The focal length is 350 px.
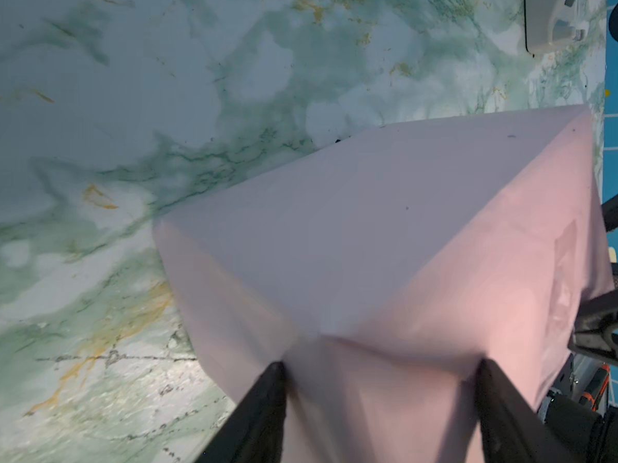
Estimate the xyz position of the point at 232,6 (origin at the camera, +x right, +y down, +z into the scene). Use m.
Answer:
(-0.035, -0.100, 0.163)

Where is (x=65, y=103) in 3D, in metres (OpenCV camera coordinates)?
(-0.087, -0.045, 0.144)

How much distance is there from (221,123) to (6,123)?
7.0 centimetres

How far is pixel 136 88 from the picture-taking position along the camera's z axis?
15.3 centimetres

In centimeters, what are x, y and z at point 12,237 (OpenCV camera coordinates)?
(-10.0, 0.0, 14.6)

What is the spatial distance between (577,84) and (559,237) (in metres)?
0.450

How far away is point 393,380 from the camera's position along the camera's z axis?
0.072 m

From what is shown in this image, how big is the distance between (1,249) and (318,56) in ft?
0.499

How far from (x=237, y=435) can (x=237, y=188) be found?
116mm

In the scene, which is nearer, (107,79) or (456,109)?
(107,79)

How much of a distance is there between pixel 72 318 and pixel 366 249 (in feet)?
0.425

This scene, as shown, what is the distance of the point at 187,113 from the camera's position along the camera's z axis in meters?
0.164

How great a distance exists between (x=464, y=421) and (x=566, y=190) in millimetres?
72

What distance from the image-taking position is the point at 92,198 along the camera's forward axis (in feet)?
0.506

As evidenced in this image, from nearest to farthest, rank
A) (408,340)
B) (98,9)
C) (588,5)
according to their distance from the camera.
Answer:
(408,340) → (98,9) → (588,5)

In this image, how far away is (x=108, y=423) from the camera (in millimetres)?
175

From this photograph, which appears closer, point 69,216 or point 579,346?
point 579,346

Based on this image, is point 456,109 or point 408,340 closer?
point 408,340

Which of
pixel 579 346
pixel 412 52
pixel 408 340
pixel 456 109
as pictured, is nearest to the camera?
pixel 408 340

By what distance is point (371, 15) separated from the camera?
0.203 m

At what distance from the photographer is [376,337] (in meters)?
0.068

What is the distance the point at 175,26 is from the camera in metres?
0.154

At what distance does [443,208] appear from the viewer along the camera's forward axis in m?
0.087
